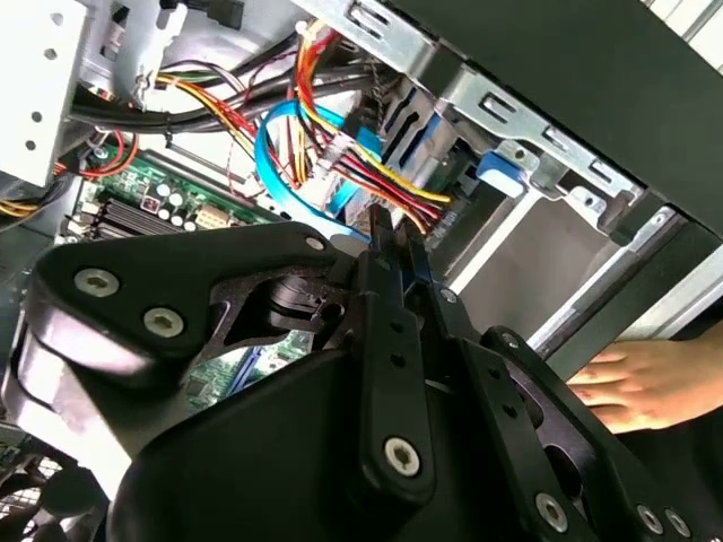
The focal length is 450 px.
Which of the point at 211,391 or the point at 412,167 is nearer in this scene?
the point at 412,167

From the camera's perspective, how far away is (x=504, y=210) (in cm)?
17.6

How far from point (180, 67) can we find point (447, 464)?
10.33 inches

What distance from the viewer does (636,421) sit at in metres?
0.406

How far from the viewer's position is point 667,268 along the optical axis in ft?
0.561

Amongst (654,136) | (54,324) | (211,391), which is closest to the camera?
(54,324)

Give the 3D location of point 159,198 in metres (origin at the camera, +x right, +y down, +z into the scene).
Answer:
(-0.137, -0.049, 0.305)

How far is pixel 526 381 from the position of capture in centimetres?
11.1

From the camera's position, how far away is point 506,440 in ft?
0.250

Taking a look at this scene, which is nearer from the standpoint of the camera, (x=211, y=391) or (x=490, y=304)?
(x=490, y=304)

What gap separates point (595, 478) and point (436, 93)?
109mm

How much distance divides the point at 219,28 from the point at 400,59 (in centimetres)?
18.7

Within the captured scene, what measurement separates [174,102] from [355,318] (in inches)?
9.43

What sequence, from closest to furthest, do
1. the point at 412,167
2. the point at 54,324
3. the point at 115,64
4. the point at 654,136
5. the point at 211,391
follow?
the point at 54,324 → the point at 654,136 → the point at 412,167 → the point at 115,64 → the point at 211,391

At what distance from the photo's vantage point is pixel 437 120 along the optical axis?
0.191 metres

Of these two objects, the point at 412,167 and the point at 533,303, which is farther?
the point at 533,303

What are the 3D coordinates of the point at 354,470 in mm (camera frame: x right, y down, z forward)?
(-1, 28, 62)

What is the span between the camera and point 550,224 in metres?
0.245

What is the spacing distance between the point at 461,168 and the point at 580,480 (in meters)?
0.111

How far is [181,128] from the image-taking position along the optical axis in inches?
9.67

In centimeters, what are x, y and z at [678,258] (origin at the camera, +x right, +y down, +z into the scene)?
(12.2, -0.4, 16.9)

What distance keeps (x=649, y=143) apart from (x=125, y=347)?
0.523ft

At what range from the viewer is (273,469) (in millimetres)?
62
